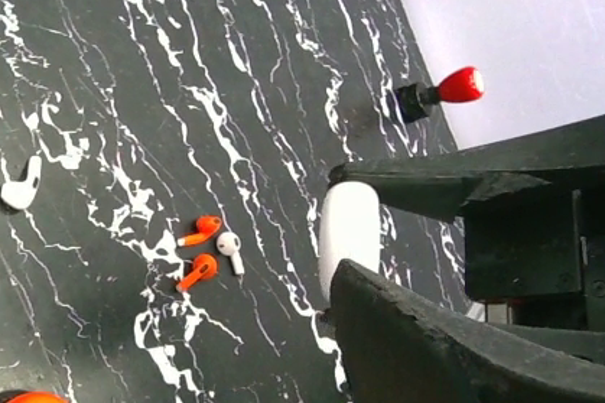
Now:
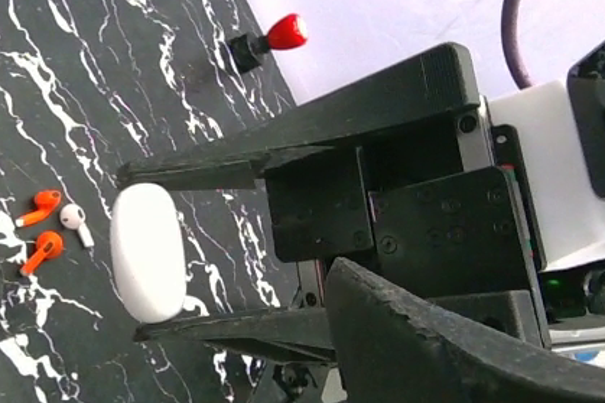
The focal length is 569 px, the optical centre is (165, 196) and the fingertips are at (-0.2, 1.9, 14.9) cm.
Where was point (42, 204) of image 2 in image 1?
[203, 228]
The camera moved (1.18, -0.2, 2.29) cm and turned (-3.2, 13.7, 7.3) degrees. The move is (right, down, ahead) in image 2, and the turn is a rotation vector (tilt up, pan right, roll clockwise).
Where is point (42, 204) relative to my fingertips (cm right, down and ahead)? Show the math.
Same point in image 1: (203, 228)
Lens distortion: small
Without the rotation = (203, 228) rotated by (3.2, -13.7, -7.3) degrees = (68, 200)
Shift in x = 68 - 42 = 26 px
Pixels from centre = 68 - 165 = -97 px
Depth = (focal length * move right - pixels from centre * move ahead) / shift = (569 * 1.18 - (-97) * 2.29) / 26 = (671.42 - (-222.13)) / 26 = 893.55 / 26 = 34.4 cm
Right of the camera = (x - centre x) * depth / focal length = (42 - 165) * 34.4 / 569 = -7.4 cm
Down from the camera = (y - centre y) * depth / focal length = (204 - 196) * 34.4 / 569 = 0.5 cm
From the fingertips = (right, down, depth) - fingertips = (-7.4, 0.5, 34.4) - (-0.2, 1.9, 14.9) = (-7.2, -1.4, 19.5) cm
Would the fingertips close on that exact spot? no
